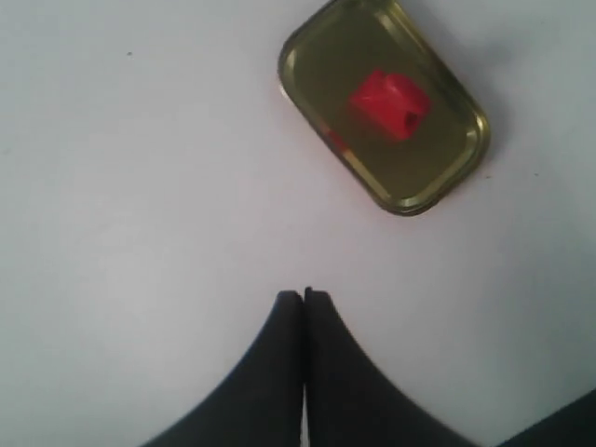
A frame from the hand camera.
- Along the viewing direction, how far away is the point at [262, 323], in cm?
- 28.5 centimeters
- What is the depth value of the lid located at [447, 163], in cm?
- 29.1 centimeters
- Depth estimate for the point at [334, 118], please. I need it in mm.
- 285 millimeters
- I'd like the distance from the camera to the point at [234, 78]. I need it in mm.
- 282 millimeters
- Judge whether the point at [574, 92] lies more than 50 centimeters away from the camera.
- no
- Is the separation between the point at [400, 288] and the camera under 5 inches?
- no
